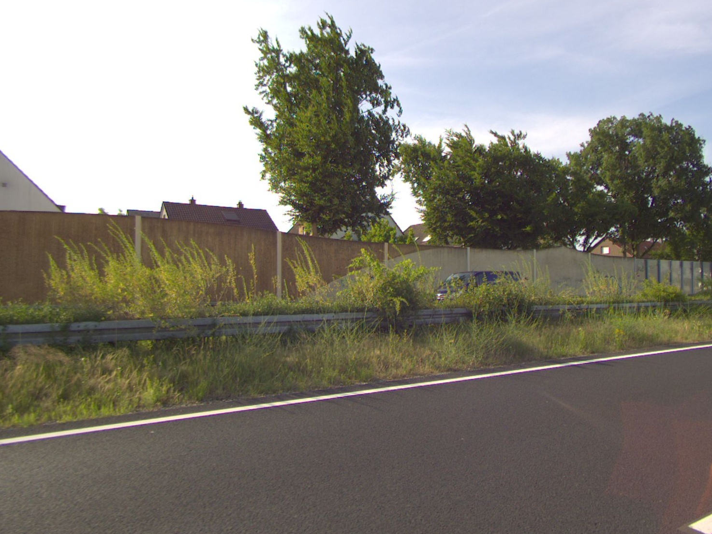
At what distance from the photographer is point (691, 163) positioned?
43927 millimetres

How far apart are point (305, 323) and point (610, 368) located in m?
5.07

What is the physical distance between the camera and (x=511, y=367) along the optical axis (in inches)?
294

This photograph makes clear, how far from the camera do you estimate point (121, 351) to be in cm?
654

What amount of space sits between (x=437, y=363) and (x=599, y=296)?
852 centimetres

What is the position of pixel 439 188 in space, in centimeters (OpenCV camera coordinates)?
(625, -563, 3591)

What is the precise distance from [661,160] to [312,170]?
33760 millimetres

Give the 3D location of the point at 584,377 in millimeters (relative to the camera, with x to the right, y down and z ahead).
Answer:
(3251, 1513, 6877)

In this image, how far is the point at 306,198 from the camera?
88.5ft

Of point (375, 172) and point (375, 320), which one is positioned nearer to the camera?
point (375, 320)

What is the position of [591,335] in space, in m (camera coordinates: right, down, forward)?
(5.13, 1.44, 10.52)

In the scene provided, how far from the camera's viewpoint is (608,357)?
851 centimetres

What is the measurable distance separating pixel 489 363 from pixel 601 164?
45031 mm

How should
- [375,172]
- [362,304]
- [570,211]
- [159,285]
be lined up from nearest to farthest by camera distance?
[159,285], [362,304], [375,172], [570,211]

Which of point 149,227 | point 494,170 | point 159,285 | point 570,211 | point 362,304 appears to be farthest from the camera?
point 570,211

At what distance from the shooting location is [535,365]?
7.71m

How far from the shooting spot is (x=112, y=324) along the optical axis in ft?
23.1

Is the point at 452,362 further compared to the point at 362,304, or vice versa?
the point at 362,304

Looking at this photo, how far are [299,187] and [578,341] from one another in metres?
22.7

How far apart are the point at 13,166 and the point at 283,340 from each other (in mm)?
34215

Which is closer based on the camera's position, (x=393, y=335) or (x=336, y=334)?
(x=336, y=334)

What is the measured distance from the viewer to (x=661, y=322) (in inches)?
471

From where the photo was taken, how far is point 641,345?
10031mm
